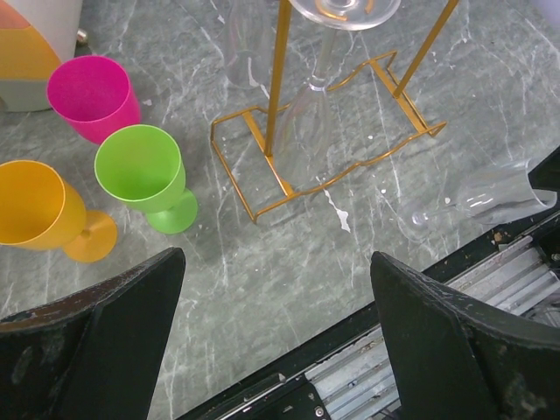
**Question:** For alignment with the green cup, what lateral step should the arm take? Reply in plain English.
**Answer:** Looks like 16.6 cm to the left.

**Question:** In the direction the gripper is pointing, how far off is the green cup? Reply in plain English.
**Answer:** The green cup: 21.3 cm.

